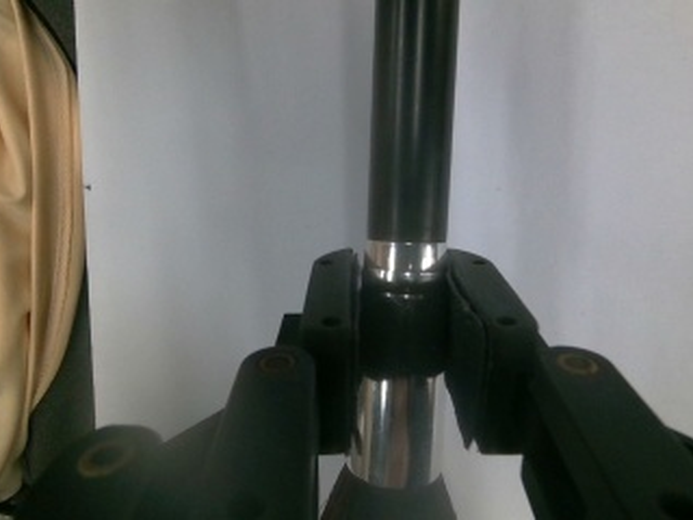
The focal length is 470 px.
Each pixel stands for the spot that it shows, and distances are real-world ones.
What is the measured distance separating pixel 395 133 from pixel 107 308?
0.151m

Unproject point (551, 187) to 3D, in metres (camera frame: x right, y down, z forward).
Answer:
(0.067, -0.024, 0.153)

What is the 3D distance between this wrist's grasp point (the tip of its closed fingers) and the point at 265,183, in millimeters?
78

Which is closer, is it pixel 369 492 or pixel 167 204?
pixel 369 492

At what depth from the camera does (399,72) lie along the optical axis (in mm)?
76

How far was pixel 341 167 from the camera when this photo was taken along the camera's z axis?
0.164m

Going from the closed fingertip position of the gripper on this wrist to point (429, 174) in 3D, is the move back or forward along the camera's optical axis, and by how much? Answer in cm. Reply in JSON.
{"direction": "back", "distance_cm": 3.4}

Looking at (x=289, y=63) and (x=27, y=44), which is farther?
(x=27, y=44)

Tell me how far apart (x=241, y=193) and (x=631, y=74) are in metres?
0.136

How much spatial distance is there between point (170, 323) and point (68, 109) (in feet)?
0.453

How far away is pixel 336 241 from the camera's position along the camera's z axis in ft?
0.546

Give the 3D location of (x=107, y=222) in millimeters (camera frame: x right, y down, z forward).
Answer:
(-91, -15, 181)

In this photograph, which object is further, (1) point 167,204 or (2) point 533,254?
(1) point 167,204

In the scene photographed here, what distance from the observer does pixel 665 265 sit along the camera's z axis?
148 millimetres

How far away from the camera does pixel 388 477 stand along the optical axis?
0.088m

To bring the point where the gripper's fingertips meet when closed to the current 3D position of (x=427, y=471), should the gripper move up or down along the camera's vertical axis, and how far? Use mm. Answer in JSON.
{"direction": "down", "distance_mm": 34}

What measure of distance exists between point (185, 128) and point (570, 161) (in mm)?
135

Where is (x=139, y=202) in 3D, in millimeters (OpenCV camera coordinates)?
(-78, -22, 178)

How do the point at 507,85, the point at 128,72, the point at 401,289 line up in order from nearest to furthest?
1. the point at 401,289
2. the point at 507,85
3. the point at 128,72

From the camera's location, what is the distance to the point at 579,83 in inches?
5.89

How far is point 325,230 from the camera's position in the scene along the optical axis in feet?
0.547

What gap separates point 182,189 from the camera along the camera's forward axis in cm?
17.5

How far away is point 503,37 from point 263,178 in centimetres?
9.4

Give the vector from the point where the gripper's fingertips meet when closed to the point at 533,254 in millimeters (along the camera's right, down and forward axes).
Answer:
(51, -8, 43)

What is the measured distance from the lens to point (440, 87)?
3.01 inches

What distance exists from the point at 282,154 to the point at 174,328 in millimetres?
77

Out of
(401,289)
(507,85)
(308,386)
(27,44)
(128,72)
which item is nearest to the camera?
(308,386)
